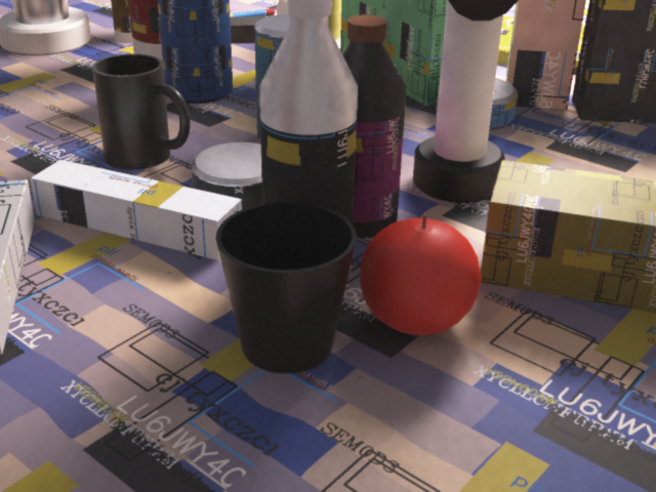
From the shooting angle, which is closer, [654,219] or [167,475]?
[167,475]

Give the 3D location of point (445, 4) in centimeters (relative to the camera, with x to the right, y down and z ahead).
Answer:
(12.6, -25.9, 91.3)

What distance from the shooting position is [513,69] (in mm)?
948

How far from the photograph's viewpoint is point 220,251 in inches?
20.53

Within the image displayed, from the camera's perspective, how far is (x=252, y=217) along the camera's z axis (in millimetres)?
570

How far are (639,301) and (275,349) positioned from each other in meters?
0.27

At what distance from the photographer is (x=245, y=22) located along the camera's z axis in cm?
115.6

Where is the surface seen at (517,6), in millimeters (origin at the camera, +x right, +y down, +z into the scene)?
(206, -261, 929)

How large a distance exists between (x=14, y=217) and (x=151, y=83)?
0.661 feet

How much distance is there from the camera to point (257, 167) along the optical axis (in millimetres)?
743

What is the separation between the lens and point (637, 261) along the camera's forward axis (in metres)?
0.61

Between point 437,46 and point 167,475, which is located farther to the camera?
point 437,46

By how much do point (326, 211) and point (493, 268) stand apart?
15.4cm

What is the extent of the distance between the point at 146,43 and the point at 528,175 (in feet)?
1.84

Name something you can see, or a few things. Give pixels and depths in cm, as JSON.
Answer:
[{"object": "mug", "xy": [136, 111], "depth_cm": 78.5}, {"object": "cup", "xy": [286, 300], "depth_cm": 51.5}]

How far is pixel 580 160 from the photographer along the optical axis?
0.85m

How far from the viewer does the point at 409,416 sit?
1.722 feet

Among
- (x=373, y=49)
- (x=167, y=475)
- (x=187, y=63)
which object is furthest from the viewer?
(x=187, y=63)
